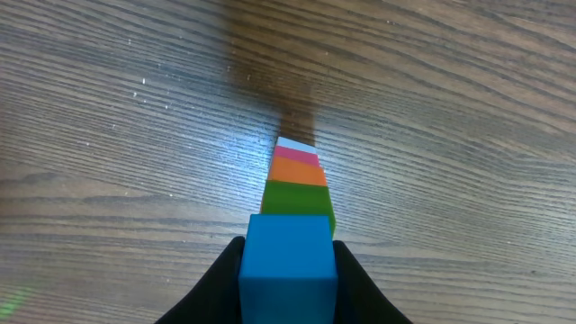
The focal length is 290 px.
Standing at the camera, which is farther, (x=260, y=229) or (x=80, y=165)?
(x=80, y=165)

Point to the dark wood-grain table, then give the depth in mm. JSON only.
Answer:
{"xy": [107, 135], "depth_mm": 196}

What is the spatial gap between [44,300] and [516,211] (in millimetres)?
395

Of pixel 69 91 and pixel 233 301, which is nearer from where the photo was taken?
pixel 233 301

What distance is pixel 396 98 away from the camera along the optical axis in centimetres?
18.6

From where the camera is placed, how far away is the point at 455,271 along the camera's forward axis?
24.1 cm

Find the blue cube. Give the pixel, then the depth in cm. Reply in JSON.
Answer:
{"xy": [287, 245], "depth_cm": 8.5}

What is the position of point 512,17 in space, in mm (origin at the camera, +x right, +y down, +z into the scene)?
(129, -85, 168)

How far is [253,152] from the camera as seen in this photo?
0.658 ft

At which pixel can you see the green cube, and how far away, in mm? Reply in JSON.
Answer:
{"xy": [295, 198], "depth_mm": 112}

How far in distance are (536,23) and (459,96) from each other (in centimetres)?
5.5

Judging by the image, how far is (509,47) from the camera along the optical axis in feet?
0.570

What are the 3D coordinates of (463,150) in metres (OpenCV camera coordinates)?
(0.119, -0.010, 0.199)

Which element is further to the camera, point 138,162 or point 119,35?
point 138,162

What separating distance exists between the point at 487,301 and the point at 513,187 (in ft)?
0.369

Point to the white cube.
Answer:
[294, 143]

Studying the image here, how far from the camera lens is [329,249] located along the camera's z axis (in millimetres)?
84

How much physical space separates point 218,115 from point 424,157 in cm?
14.2

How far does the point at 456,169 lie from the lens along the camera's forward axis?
205mm

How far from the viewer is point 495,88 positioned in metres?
0.183

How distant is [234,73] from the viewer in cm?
18.1

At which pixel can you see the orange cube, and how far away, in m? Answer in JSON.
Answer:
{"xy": [299, 169], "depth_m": 0.136}
